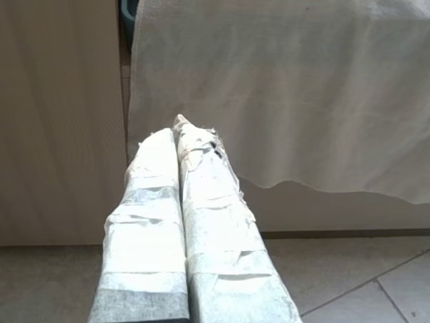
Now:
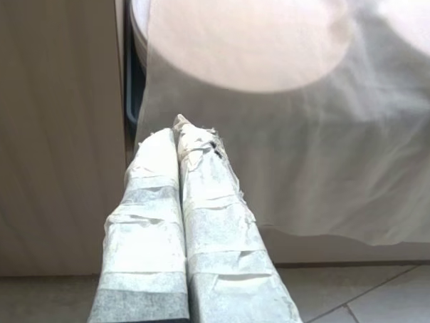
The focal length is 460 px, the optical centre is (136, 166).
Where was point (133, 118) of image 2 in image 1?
[130, 15]
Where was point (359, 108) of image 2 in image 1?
[422, 2]
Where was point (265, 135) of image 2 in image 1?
[300, 40]
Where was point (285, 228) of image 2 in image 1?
[311, 181]
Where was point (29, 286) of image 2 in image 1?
[12, 260]
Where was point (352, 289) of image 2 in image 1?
[383, 262]
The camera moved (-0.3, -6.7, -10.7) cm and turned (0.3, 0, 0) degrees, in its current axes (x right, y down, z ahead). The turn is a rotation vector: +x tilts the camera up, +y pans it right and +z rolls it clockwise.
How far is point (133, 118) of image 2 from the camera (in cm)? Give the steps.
In image 1: (130, 15)
Lens distortion: small
Corrected for the turn = (130, 15) rotated by (-0.3, 0, 0) degrees = (130, 18)
Disparity in y = 18 - 118 = -100 px
Pixels from centre = 18 - 166 = -148 px
Depth = (focal length · move down - pixels from centre · move ahead) / disparity = (460 · (-6.7) - (-148) · (-10.7)) / (-100) = (-3082 - 1583.6) / (-100) = -4665.6 / (-100) = 46.7 cm
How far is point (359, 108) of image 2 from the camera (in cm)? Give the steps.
In image 1: (422, 2)
Lens distortion: too large to triangulate
Depth ≈ 46.1 cm
